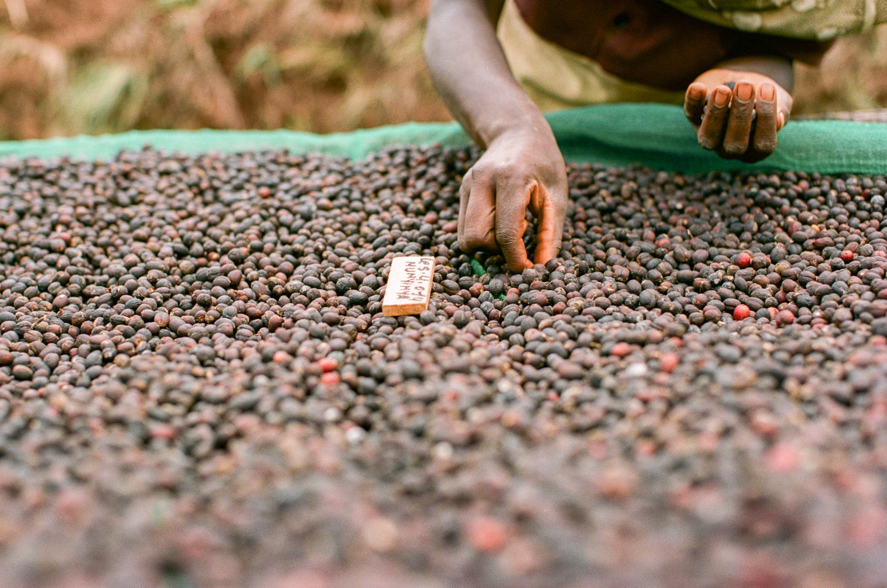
Tell me how far into the scene the point at [567, 127] sits, measured from the camera.
1) 1.512 m
2) 1.072 m
3) 2.133 m
4) 3.008 m
2)
please estimate depth for the point at [859, 5]
1) 1.305 m
2) 0.640 m
3) 0.914 m
3)
What's the camera depth reading for the wooden label tag located at [408, 286]?
1) 1.611 m
2) 0.792 m
2)
How far is the point at [558, 345] from me, looking through this camera?
1) 1.142 m
2) 0.701 m
2)
How far back from the lens is the point at [62, 190]?
1) 1.049 m
2) 1.650 m
3) 0.424 m
4) 0.667 m
1)
Compute the norm of the vector from the wooden label tag located at [408, 286] to the point at [62, 190].
1) 0.846 m
2) 0.518 m
2)
